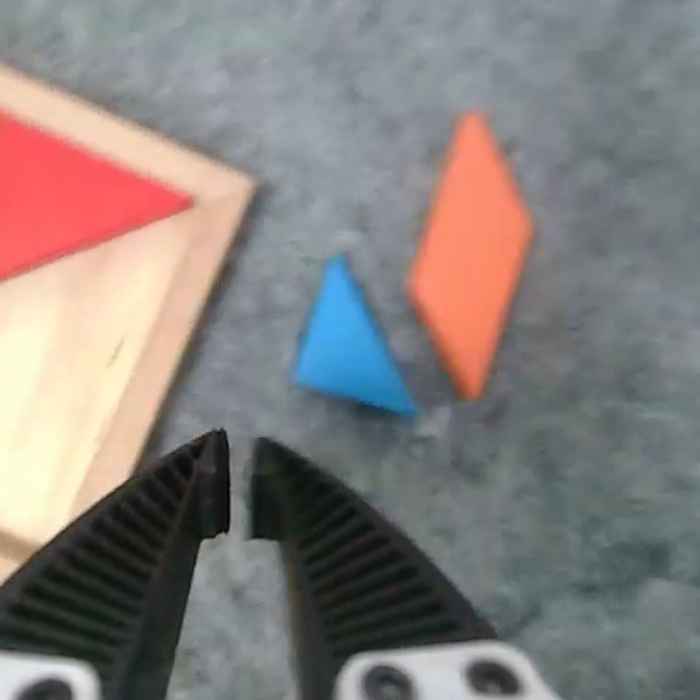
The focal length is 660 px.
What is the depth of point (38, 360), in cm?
17.4
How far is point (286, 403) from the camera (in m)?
0.179
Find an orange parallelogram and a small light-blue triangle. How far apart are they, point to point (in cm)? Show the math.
Orange parallelogram: pixel (471, 248), depth: about 17.2 cm
Small light-blue triangle: pixel (347, 343), depth: about 17.1 cm
Gap across the image: about 4.1 cm
Depth gap = 17.2 - 17.1 = 0.1 cm
Total distance = sqrt(gap across the image^2 + depth gap^2) = sqrt(4.1^2 + 0.1^2) = 4.1 cm
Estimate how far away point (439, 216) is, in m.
0.171
